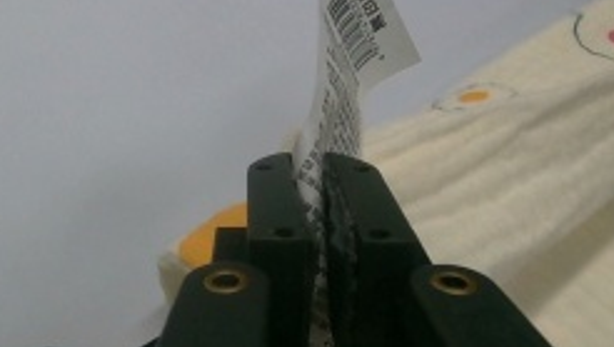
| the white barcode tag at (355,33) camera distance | 4.9 inches. |
